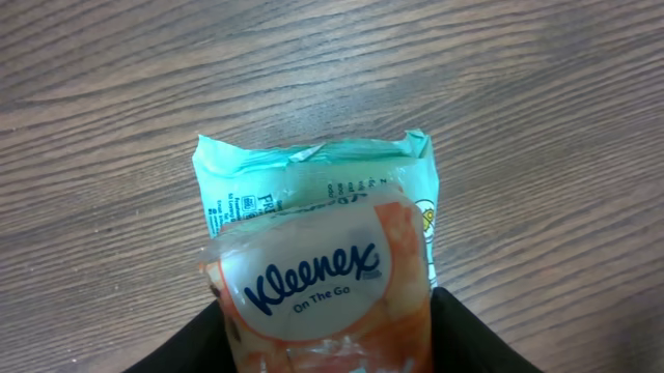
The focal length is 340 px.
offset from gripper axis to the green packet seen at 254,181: 2.3 centimeters left, 2.9 centimeters up
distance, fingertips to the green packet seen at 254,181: 4.2 centimeters
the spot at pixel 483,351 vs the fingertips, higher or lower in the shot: lower
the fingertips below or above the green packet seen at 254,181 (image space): below
